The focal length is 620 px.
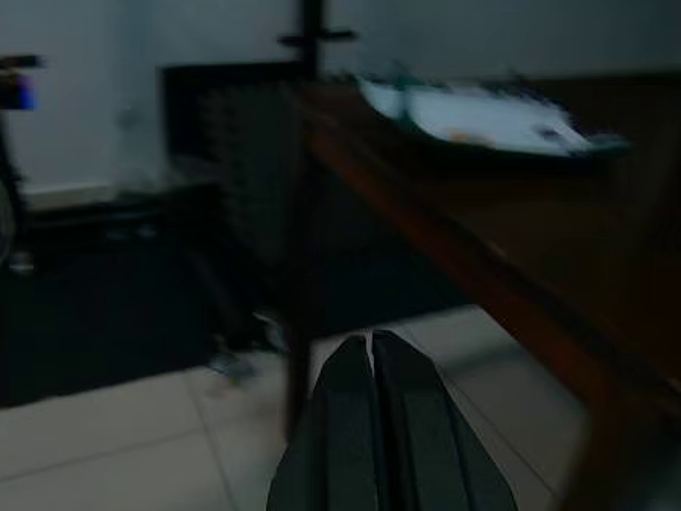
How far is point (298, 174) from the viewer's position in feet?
2.883

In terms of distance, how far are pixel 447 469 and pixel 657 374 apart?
0.350 metres

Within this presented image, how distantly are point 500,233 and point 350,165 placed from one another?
25.4cm

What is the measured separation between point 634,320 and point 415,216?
231 millimetres

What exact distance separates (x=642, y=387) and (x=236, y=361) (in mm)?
1057

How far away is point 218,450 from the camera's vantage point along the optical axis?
3.763ft

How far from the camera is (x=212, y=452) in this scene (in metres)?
1.141

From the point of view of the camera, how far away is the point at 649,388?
14.79 inches

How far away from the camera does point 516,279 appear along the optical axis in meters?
0.480

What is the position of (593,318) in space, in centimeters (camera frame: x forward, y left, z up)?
(42.1, -16.5, -4.2)

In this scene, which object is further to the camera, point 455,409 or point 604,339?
point 604,339

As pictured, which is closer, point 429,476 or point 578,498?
point 429,476

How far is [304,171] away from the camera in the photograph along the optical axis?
0.870 metres

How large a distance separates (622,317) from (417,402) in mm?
387

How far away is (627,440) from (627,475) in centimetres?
2.8

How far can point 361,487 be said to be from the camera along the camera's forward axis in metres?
0.073

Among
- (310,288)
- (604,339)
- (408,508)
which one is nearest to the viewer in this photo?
(408,508)

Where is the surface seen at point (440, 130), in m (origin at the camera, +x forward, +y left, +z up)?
(0.661, -0.102, 0.129)

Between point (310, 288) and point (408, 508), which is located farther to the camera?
point (310, 288)

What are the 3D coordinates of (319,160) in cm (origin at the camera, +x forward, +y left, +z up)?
(85.3, 2.8, 12.8)

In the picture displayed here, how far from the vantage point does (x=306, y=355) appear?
1.012 metres

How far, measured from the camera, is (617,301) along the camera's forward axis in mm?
442

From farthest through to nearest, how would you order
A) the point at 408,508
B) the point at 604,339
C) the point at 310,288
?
the point at 310,288
the point at 604,339
the point at 408,508
